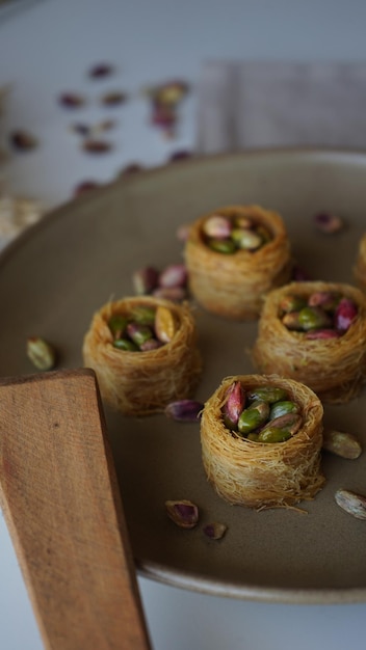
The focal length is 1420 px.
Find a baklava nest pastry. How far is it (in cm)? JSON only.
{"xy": [263, 441], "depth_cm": 52.7}
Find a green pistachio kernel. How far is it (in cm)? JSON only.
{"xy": [268, 394], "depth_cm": 54.0}
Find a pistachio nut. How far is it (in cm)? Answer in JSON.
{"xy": [234, 404], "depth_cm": 53.6}
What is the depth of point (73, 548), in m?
0.490
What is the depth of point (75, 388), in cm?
53.2
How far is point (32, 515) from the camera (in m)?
0.501
